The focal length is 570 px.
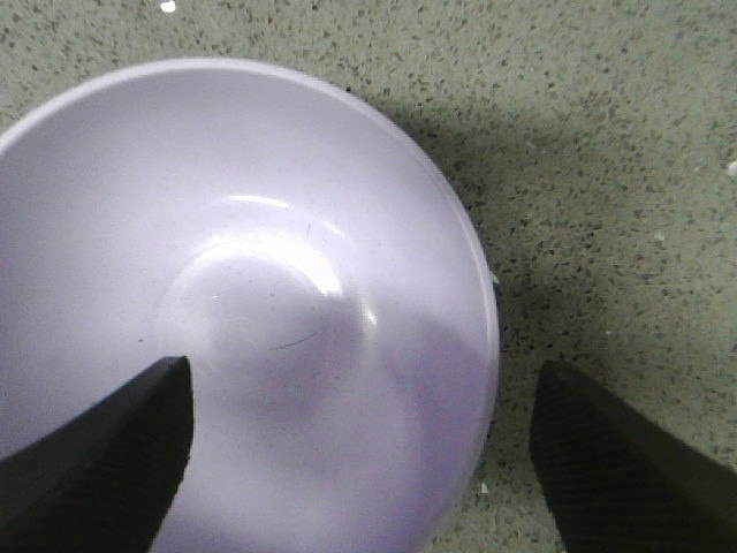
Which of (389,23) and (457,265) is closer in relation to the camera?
(457,265)

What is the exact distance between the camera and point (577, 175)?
0.20m

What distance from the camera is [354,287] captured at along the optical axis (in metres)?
0.18

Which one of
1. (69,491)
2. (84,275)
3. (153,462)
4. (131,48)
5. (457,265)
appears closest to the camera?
(69,491)

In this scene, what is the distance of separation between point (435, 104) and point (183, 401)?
0.456 ft

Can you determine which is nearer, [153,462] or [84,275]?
[153,462]

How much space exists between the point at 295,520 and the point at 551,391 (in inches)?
3.47

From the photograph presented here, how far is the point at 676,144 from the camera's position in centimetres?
20.5

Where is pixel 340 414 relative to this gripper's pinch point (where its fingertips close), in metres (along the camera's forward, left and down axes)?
(0.059, 0.008, 0.019)

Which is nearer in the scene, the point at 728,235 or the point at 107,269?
the point at 107,269

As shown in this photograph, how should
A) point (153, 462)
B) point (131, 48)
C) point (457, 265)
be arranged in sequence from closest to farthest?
point (153, 462) → point (457, 265) → point (131, 48)

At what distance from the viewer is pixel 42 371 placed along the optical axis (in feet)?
0.50

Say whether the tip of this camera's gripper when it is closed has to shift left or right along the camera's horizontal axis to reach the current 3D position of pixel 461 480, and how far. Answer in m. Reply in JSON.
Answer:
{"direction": "right", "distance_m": 0.021}

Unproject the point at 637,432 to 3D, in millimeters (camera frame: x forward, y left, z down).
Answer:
(89, -42, 27)

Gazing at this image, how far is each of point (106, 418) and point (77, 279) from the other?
0.09 metres

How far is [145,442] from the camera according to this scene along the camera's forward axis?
8.7cm

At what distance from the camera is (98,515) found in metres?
0.07

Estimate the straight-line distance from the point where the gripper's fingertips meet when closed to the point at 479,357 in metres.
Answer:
0.03

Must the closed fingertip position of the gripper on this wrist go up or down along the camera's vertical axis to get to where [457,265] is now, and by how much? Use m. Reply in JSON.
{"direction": "up", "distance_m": 0.028}

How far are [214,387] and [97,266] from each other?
50mm

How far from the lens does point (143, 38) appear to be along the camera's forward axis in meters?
0.20

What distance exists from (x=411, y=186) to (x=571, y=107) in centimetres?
9.2

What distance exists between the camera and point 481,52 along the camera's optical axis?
20.4 centimetres

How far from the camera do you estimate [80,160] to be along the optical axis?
5.84 inches

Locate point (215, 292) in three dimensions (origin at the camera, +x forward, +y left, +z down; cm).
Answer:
(17.8, 4.7, 1.0)

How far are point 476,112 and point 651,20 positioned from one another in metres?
0.08

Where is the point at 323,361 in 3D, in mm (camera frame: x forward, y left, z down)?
(185, 14, 33)
